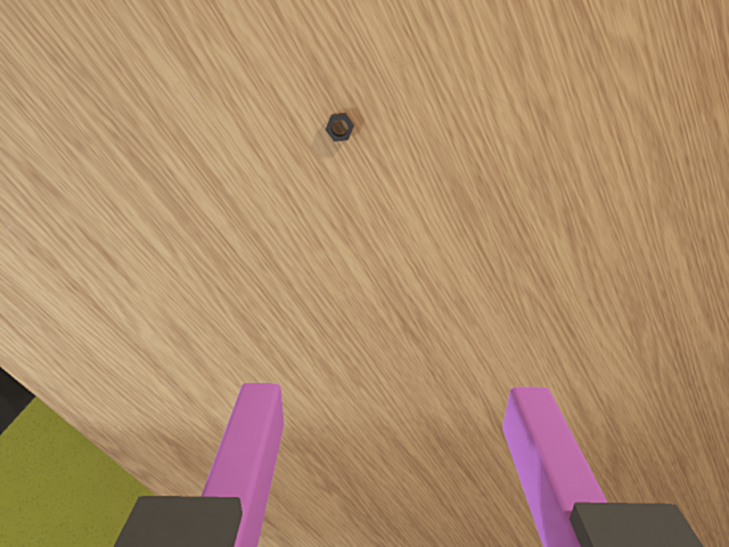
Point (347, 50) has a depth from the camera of 278 mm.
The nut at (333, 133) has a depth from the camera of 293 mm.
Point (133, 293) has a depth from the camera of 356 mm.
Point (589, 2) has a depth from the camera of 267 mm.
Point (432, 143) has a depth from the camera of 303 mm.
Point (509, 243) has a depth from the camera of 337 mm.
